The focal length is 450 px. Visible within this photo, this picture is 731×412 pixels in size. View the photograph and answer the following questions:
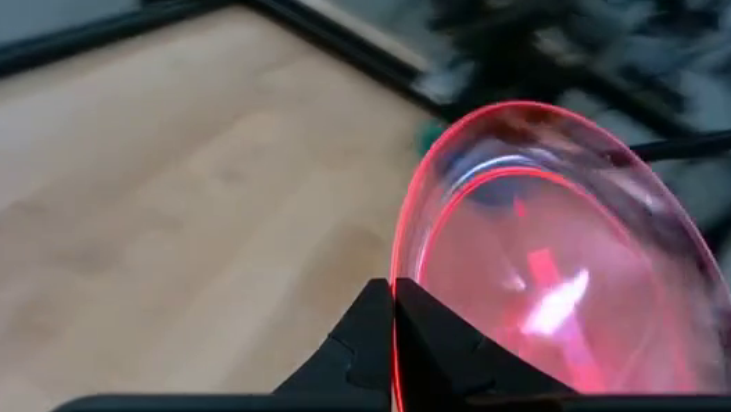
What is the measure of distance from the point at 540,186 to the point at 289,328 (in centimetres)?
21.0

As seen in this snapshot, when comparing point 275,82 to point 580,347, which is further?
point 275,82

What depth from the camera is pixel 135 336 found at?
0.27m

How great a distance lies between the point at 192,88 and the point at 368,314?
0.45 metres

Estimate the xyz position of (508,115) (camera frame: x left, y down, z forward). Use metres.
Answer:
(-0.048, -0.031, 0.157)

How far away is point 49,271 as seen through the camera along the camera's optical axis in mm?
271

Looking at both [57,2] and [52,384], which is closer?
[52,384]

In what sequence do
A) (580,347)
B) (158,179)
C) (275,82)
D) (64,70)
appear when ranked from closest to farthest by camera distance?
(580,347)
(158,179)
(64,70)
(275,82)

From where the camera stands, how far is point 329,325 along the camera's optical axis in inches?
12.95

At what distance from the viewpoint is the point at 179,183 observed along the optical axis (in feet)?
1.20

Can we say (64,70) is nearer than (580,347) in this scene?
No

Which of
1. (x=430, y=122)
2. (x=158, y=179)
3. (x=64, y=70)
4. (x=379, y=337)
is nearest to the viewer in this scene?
(x=379, y=337)

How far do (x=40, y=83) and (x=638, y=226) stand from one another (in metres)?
0.45

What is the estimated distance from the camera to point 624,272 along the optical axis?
0.548 feet

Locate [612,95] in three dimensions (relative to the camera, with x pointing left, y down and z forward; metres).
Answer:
(-0.496, -0.223, 0.934)

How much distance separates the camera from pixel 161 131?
1.315 feet

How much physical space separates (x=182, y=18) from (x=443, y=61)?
394 millimetres

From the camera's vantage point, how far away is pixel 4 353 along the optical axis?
0.755ft

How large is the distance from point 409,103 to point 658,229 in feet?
1.63

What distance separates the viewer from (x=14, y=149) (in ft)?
1.06

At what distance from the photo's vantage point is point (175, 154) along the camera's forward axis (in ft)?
1.27

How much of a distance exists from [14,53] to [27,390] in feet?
0.98

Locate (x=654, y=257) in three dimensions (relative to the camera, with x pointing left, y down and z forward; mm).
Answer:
(-108, 19, 172)
